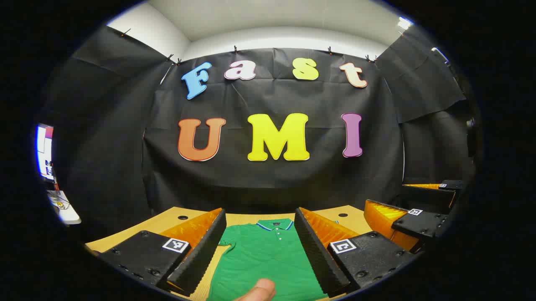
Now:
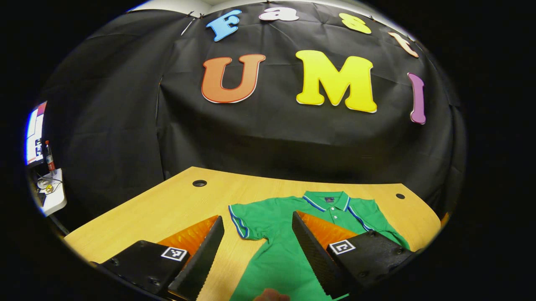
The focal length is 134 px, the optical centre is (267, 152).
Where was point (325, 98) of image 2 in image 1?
[268, 155]
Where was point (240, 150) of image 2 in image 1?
[210, 195]
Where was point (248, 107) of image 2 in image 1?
[213, 164]
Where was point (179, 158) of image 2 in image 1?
[162, 200]
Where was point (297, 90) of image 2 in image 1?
[248, 150]
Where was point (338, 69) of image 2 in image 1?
[278, 129]
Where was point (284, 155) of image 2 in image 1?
[242, 197]
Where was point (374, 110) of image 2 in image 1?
[307, 157]
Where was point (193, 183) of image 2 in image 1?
[178, 217]
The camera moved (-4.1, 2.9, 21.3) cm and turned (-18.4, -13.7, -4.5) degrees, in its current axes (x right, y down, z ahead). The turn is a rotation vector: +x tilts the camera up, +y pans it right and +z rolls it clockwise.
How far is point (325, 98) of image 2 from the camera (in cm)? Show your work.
Same point in image 1: (268, 155)
Lens distortion: too large to triangulate
Depth ~ 41.9 cm
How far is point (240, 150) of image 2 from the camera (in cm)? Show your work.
Same point in image 1: (210, 195)
Lens distortion: too large to triangulate
Depth ~ 55.0 cm
